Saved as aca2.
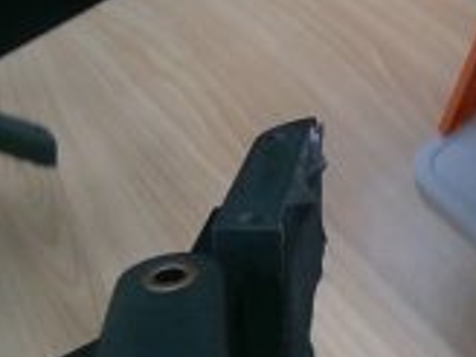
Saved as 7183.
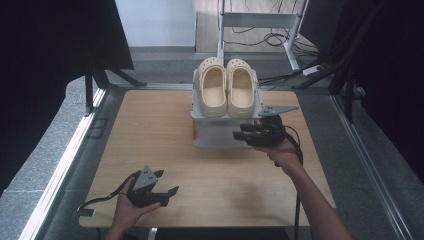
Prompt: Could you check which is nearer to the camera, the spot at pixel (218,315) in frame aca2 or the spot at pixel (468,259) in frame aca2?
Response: the spot at pixel (218,315) in frame aca2

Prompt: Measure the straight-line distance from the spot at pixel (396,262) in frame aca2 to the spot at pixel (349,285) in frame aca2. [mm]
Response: 26 mm

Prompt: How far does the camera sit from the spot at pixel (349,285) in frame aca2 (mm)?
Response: 321 mm

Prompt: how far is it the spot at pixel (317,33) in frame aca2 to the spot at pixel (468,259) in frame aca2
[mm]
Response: 214 mm

